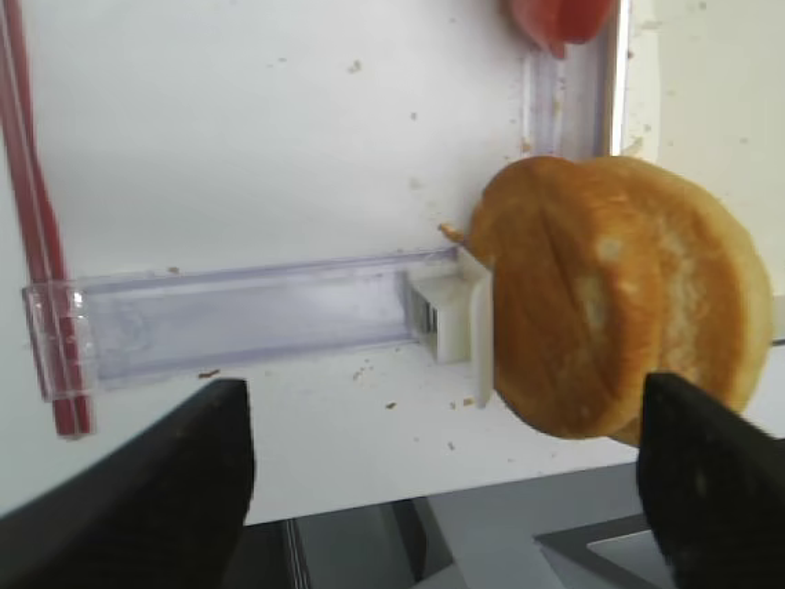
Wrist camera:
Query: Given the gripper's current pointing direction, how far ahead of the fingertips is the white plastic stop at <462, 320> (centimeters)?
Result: 8.7 centimeters forward.
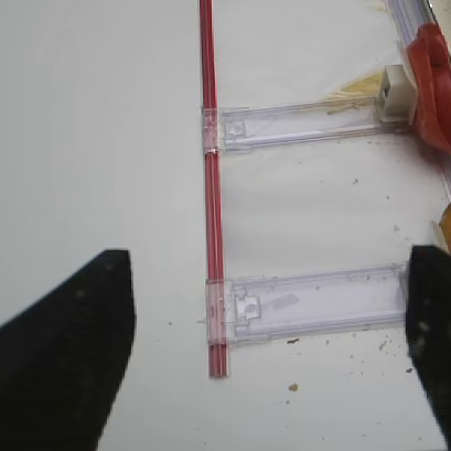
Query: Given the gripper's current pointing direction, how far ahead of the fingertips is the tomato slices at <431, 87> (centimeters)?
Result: 23.8 centimeters forward.
